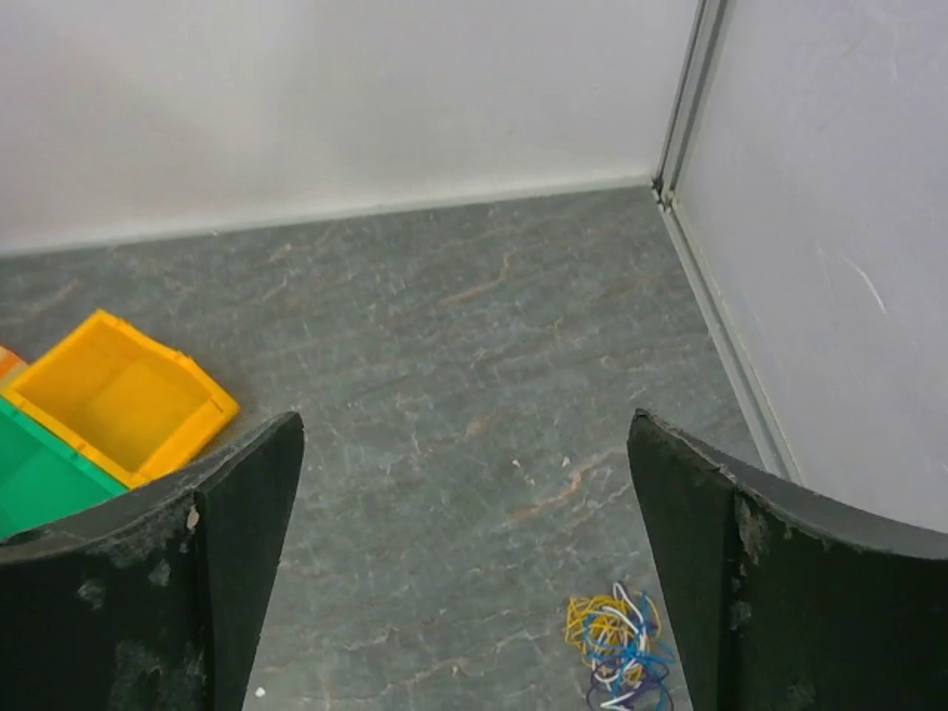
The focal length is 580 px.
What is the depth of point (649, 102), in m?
0.713
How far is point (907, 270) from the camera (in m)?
0.403
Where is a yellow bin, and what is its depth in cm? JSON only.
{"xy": [126, 399], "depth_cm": 62.3}
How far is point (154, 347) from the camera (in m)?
0.566
